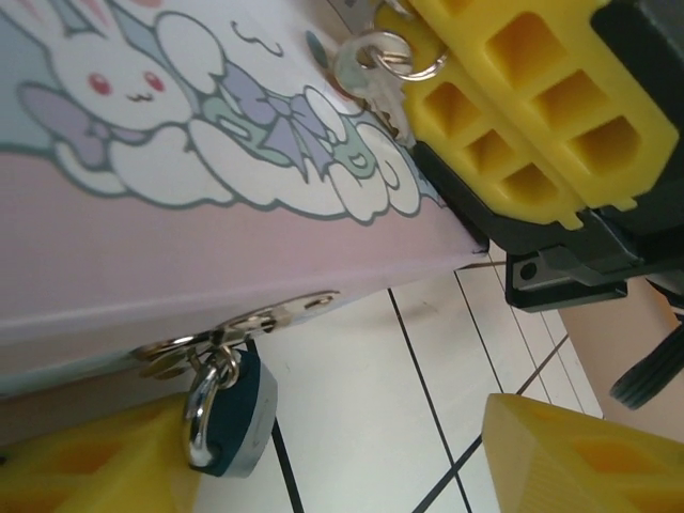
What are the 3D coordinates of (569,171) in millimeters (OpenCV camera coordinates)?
(44, -17, 80)

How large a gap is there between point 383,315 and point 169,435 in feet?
0.459

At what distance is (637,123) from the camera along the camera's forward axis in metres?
0.069

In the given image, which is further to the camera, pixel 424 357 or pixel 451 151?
pixel 424 357

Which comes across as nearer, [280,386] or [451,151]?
[451,151]

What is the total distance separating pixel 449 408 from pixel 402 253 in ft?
0.561

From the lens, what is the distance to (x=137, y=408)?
82 mm

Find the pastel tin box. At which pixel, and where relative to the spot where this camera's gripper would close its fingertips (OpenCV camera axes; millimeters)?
(161,246), offset (-17, -35, -56)

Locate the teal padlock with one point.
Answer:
(232, 415)

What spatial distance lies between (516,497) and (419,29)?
87 mm

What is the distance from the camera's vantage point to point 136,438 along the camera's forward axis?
2.76 inches

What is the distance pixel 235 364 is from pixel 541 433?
0.057 metres

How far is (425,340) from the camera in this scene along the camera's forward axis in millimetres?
230

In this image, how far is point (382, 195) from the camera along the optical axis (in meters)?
0.077

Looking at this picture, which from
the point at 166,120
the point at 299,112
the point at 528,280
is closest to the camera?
the point at 166,120

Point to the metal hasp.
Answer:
(280,310)

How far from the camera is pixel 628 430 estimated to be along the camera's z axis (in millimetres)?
72

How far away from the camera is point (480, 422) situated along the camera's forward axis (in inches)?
9.49

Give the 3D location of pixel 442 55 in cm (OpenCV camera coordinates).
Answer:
(1.9, -3.7, 7.6)

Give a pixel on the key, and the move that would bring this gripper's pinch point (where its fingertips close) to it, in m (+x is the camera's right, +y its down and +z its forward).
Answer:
[369, 73], offset (0.004, -0.070, -0.013)

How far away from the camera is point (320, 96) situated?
0.073m
